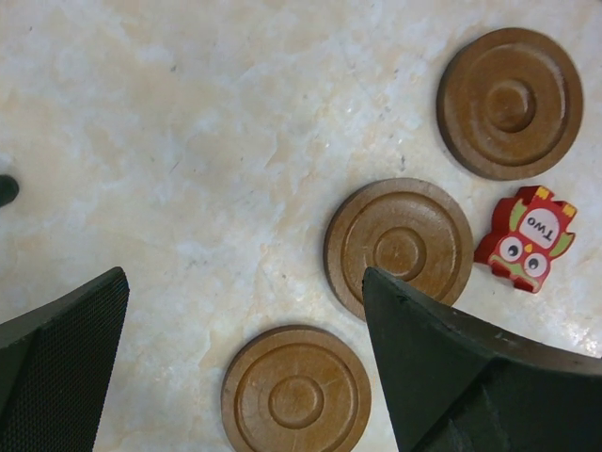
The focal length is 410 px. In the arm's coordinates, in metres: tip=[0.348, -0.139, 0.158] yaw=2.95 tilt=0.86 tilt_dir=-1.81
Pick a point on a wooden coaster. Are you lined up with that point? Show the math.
Wooden coaster: pixel (511, 99)
Where the gripper would land if lowered straight down: (233, 252)
Error right in the picture ~ 0.206 m
Error up in the picture ~ 0.112 m
Picture right, in the arm's axes = (cos(yaw), sin(yaw)) = (cos(2.95), sin(2.95)) = (-0.982, 0.190)
Picture up, in the arm's axes = (-sin(yaw), cos(yaw)) = (-0.190, -0.982)
Move = error right * picture right + error up * picture up = 0.206 * (-0.982, 0.190) + 0.112 * (-0.190, -0.982) = (-0.224, -0.071) m
Goal = tip + move = (0.348, -0.139) + (-0.224, -0.071) = (0.124, -0.210) m
Distance to move = sqrt((-0.224)**2 + (-0.071)**2) = 0.235 m
Lined up (within 0.02 m)? 0.235 >= 0.02, so no
